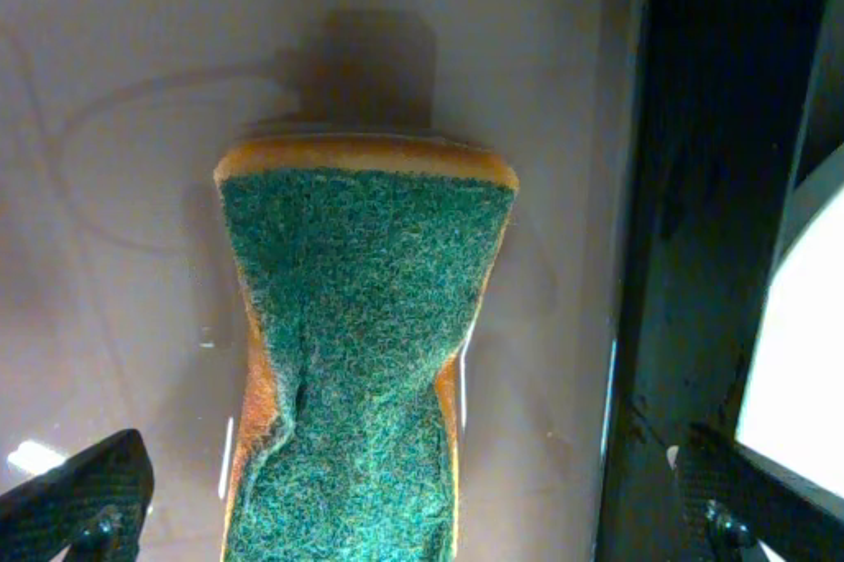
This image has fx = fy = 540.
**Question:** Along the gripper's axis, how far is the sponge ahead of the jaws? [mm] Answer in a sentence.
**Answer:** In the gripper's forward direction, the gap from the tips to the sponge measures 17 mm.

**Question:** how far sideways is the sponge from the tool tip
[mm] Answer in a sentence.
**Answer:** I need to move sideways to line up with the sponge, and the move is 8 mm to the left.

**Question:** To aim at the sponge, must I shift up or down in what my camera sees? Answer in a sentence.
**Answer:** Seen from the hand camera, aiming at the sponge calls for a shift up.

